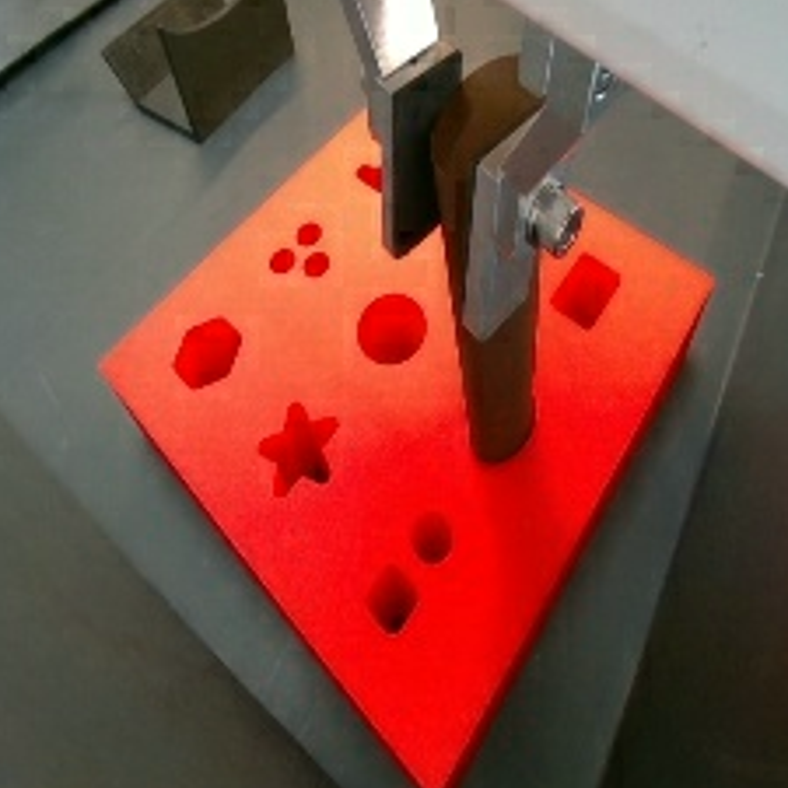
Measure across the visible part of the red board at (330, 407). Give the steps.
Actual size: about 23.5 cm
Edges: (152, 313), (583, 541)
Apparent size = sqrt((583 - 152)^2 + (541 - 313)^2) = 488 px
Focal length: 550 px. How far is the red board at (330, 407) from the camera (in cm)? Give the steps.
Distance = focal length * actual size / apparent size = 550 * 23.5 / 488 = 26.5 cm
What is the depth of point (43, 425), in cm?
33.1
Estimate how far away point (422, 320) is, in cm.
28.8
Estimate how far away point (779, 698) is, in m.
0.153
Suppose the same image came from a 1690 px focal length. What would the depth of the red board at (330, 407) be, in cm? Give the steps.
Distance = focal length * actual size / apparent size = 1690 * 23.5 / 488 = 81.4 cm
